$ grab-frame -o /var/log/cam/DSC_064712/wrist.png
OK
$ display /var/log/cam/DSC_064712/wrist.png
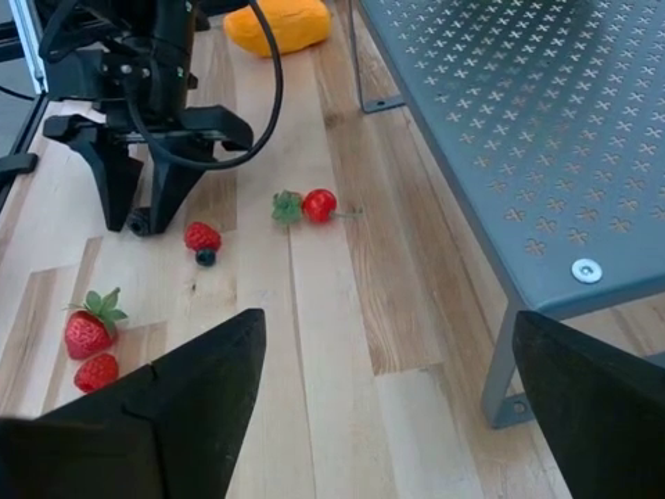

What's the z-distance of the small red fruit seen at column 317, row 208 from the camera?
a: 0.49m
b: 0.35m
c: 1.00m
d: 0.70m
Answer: b
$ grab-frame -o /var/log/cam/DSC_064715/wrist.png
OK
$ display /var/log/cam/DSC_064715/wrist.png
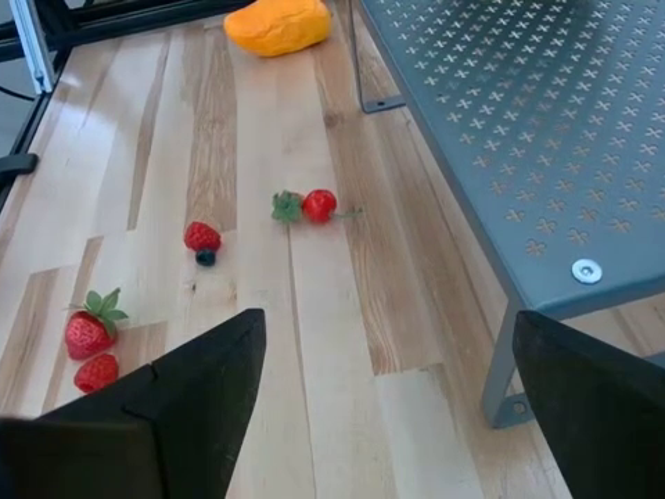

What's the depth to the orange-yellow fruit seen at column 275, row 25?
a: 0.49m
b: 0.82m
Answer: a
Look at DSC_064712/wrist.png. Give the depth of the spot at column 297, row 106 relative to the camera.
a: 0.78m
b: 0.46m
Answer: b
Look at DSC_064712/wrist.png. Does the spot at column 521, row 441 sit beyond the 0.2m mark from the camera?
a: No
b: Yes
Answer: b
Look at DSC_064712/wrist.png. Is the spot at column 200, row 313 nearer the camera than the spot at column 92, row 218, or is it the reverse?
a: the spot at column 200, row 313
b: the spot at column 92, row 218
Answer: a
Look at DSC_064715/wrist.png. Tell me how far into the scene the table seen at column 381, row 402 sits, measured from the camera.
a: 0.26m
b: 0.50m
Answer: a
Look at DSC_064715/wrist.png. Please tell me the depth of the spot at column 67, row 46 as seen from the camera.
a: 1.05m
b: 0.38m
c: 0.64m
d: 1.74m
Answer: c
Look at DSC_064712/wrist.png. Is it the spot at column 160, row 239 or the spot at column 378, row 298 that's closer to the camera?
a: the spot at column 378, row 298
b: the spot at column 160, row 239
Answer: a
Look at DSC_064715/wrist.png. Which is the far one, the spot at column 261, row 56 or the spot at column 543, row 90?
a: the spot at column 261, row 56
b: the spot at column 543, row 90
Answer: a
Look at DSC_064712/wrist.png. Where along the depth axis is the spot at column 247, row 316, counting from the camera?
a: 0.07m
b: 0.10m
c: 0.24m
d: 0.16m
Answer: b
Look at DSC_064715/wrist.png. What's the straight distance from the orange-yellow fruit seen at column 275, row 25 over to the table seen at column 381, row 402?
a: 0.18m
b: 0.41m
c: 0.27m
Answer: b
